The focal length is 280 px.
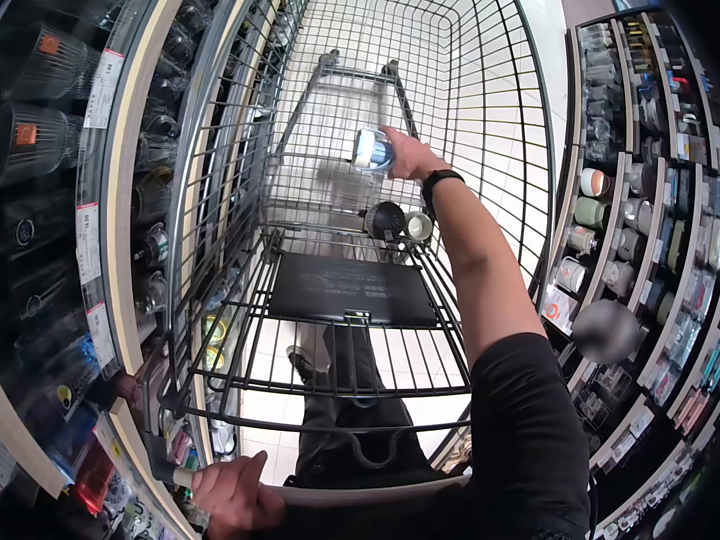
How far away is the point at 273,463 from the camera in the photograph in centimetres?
179.3

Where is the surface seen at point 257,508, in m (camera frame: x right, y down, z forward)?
(-0.101, 0.258, 0.200)

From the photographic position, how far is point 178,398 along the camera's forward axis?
22.9 cm

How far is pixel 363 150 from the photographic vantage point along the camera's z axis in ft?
1.684

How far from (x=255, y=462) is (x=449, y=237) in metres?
0.360

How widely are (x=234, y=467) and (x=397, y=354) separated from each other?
1.399m

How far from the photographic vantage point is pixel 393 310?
16.84 inches

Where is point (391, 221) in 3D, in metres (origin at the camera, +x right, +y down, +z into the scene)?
(0.074, -0.113, 0.642)

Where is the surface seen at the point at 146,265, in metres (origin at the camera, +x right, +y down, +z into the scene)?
(-0.405, -0.009, 0.416)

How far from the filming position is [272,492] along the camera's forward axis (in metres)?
0.220

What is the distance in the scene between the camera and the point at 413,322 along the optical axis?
0.416m

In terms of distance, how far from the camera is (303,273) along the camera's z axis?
46.3cm

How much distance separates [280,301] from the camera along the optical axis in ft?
1.301

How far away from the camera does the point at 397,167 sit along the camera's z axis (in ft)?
1.620
